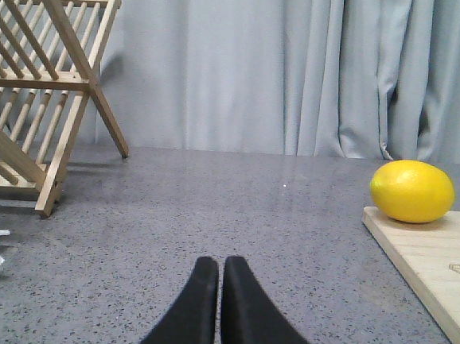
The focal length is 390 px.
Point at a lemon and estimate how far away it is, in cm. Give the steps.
Position in the image: (415, 192)
Edges: (412, 160), (412, 222)
Size in the image = 222 − 160 = 62 px
Real size ≈ 6.2 cm
Distance from the camera = focal length × real size / size in the image = 390 × 6.2 / 62 = 39.0 cm
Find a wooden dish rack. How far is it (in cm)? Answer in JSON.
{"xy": [36, 85], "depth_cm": 51.5}
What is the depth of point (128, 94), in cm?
74.5
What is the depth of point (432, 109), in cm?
73.0
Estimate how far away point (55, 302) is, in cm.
28.9
